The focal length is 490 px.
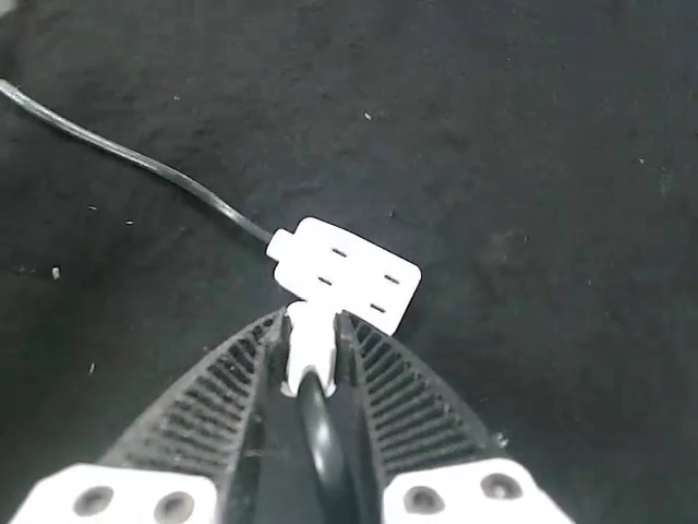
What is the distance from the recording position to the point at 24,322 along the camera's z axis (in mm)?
185

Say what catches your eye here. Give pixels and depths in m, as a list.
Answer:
- white two-prong plug [308,347]: 0.122 m
- white outlet socket [349,271]: 0.180 m

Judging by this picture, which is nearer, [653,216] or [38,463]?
[38,463]

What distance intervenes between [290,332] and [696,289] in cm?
18.0

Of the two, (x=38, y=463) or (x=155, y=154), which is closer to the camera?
(x=38, y=463)

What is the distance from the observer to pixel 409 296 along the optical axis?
0.179 meters

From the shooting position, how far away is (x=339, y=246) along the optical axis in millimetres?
183

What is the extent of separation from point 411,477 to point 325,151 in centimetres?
15.2

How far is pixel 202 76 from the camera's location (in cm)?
20.8

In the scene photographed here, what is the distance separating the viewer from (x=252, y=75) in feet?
0.689

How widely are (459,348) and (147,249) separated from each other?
5.02 inches

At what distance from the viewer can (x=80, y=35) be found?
0.207 meters

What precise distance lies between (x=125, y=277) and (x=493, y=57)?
0.593ft

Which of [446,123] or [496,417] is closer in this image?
[496,417]

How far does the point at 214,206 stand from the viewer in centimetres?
19.8

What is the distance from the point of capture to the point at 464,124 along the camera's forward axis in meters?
0.214

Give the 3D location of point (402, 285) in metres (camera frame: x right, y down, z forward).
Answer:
(0.022, 0.011, 0.180)

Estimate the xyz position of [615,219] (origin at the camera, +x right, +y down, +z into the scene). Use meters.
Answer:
(0.115, -0.015, 0.210)
